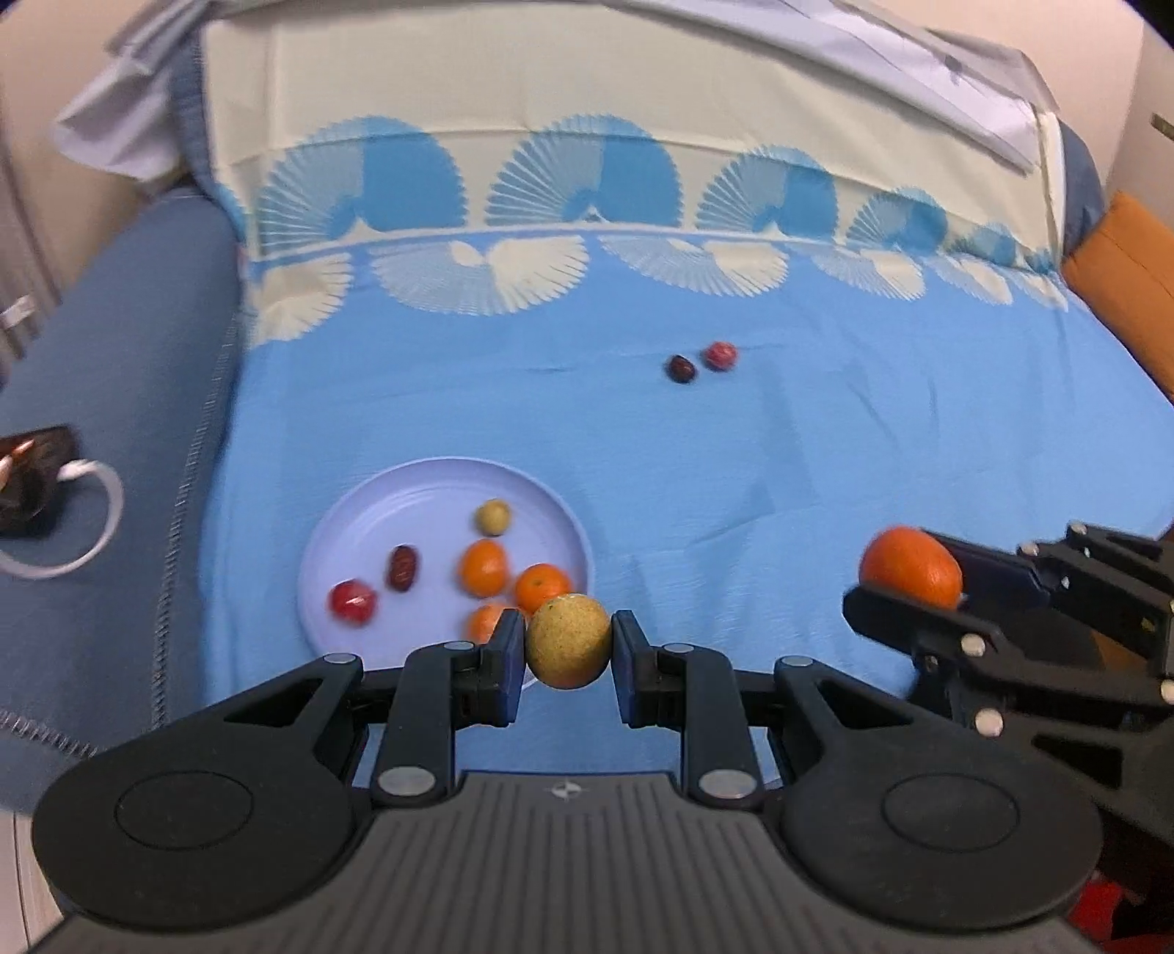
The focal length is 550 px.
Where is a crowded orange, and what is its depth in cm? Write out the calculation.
Pixel: (484, 566)
Edge pixels: (458, 572), (508, 565)
Size in pixels = √((508 - 458)² + (572 - 565)²) = 50 px
Physical size ≈ 3.4 cm
Distance = focal length · physical size / size in pixels = 550 · 3.4 / 50 = 37.4 cm
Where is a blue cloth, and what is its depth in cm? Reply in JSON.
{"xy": [843, 455], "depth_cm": 48.1}
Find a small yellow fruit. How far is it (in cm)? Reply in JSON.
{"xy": [569, 640], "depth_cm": 13.3}
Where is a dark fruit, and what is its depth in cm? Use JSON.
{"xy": [681, 368], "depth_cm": 52.8}
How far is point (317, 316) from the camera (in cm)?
57.6
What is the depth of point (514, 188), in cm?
62.8
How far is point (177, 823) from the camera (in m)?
0.042
